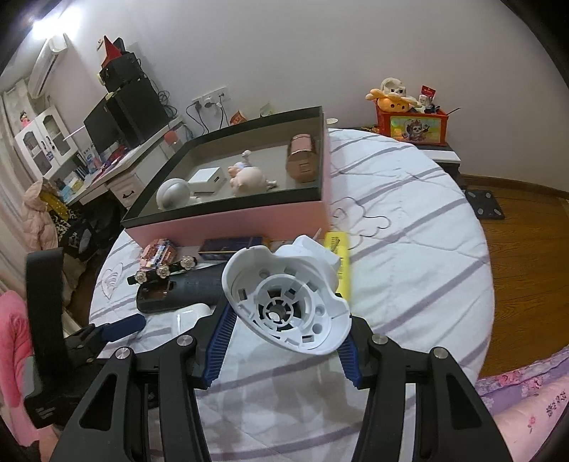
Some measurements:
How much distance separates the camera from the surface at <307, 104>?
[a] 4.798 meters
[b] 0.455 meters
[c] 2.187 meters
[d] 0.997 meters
[d] 0.997 meters
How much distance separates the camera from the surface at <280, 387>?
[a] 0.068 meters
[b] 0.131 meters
[b] 0.131 meters
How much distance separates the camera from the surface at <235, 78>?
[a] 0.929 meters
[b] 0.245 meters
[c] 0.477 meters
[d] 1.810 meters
[a] 0.929 meters
